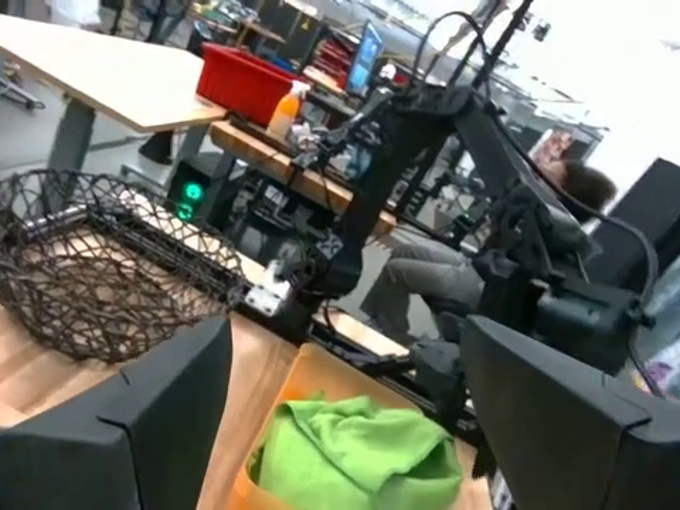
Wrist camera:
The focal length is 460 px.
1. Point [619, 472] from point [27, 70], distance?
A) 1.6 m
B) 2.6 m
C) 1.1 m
A)
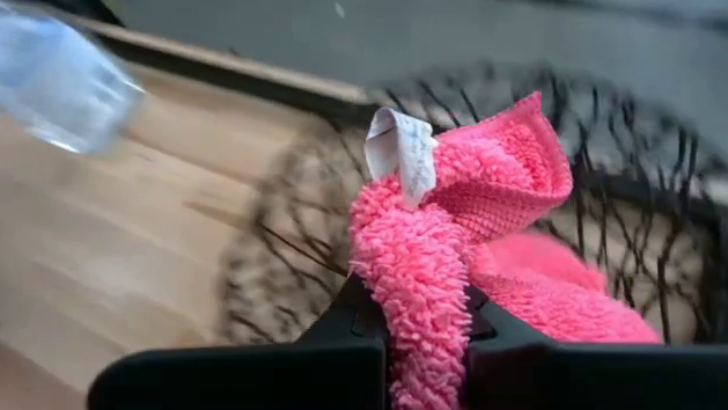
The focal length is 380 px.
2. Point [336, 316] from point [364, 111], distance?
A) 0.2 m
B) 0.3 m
B)
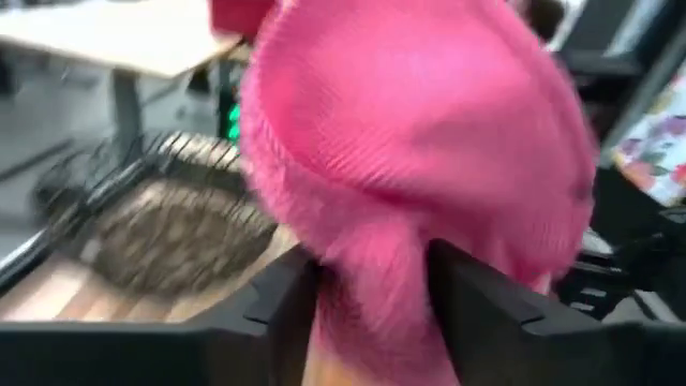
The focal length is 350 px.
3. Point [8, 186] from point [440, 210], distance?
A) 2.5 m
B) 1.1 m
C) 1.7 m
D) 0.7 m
A)
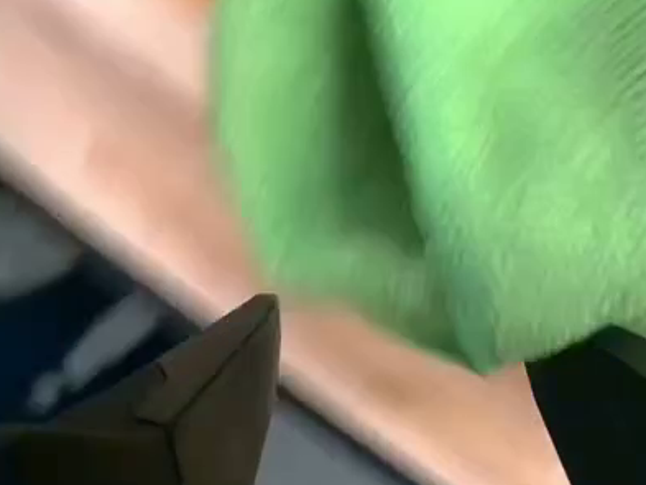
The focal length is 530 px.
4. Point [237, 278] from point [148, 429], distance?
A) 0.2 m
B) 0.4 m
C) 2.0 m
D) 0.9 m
A)
